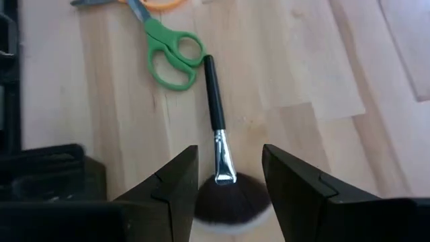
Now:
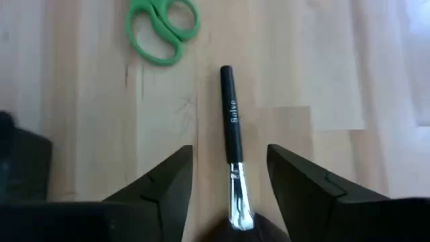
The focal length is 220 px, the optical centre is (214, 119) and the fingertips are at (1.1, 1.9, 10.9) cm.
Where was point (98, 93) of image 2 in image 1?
[133, 120]
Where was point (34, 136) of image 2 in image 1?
[93, 160]
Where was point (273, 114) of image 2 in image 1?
[279, 113]
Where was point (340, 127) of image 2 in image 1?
[343, 114]
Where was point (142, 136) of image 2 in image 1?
[173, 151]
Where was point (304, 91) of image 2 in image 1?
[302, 89]
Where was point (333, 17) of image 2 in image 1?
[318, 22]
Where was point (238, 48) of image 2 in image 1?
[240, 63]
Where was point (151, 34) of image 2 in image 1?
[168, 67]
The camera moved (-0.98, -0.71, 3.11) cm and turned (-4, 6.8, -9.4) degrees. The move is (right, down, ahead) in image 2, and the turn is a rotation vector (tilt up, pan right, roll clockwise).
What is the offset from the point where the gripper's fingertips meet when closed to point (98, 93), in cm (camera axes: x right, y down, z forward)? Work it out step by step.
Same point in image 1: (133, 120)
Lens distortion: small
Without the rotation = (133, 120) rotated by (4, -6.8, 9.4) degrees = (104, 88)
Shift in x = 104 − 98 = 6 px, too small to triangulate
Depth ≈ 16.4 cm
Right of the camera = (x − centre x) × depth ÷ focal length = (98 − 214) × 16.4 ÷ 220 = -8.6 cm
Down from the camera = (y − centre y) × depth ÷ focal length = (93 − 119) × 16.4 ÷ 220 = -1.9 cm
Offset = (right, down, depth) − fingertips = (-8.6, -1.9, 16.4) − (1.1, 1.9, 10.9) = (-9.7, -3.8, 5.5) cm
Between the fingers? no
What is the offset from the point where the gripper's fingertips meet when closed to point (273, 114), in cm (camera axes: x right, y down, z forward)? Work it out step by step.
Same point in image 1: (279, 113)
Lens distortion: small
Without the rotation = (279, 113) rotated by (4, -6.8, 9.4) degrees = (253, 106)
Shift in x = 253 − 273 = -20 px
Pixels from centre = 253 − 214 = 39 px
Depth = (focal length × move right − pixels from centre × move ahead) ÷ shift = (220 × (-0.98) − 39 × 3.11) ÷ (-20) = (-215.6 − 121.29) ÷ (-20) = -336.89 ÷ (-20) = 16.8 cm
Right of the camera = (x − centre x) × depth ÷ focal length = (273 − 214) × 16.8 ÷ 220 = 4.5 cm
Down from the camera = (y − centre y) × depth ÷ focal length = (114 − 119) × 16.8 ÷ 220 = -0.4 cm
Offset = (right, down, depth) − fingertips = (4.5, -0.4, 16.8) − (1.1, 1.9, 10.9) = (3.4, -2.3, 5.9) cm
Between the fingers? no
